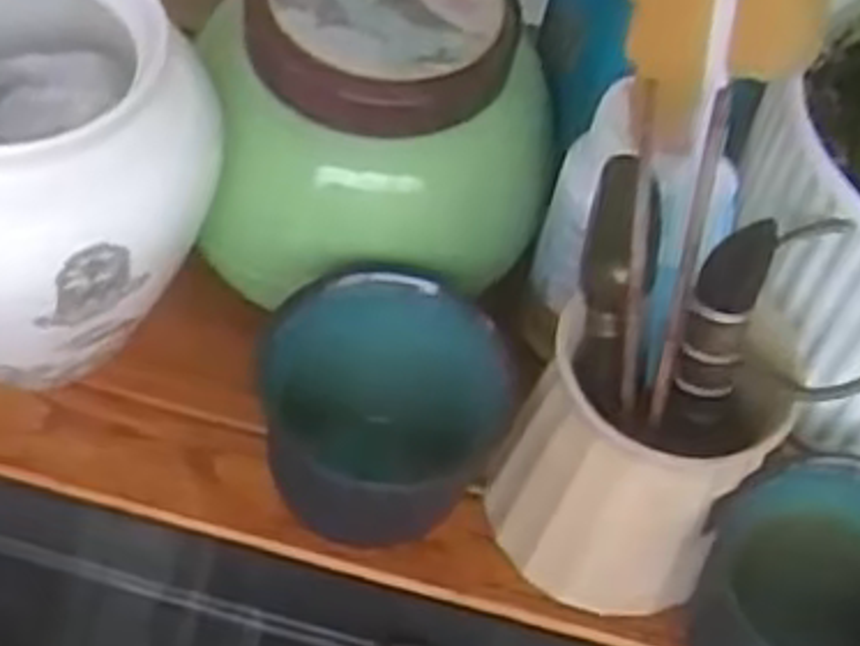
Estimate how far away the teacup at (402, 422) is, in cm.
44.4
